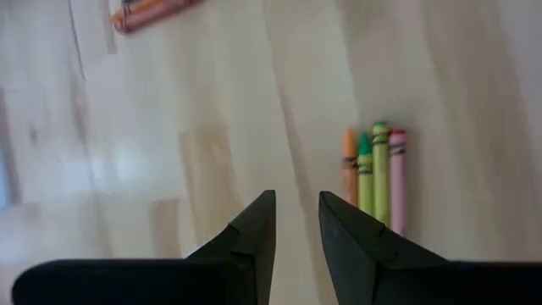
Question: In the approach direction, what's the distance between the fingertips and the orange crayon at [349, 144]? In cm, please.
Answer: 6.0

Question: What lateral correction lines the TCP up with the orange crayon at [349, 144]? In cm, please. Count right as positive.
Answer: 3.5

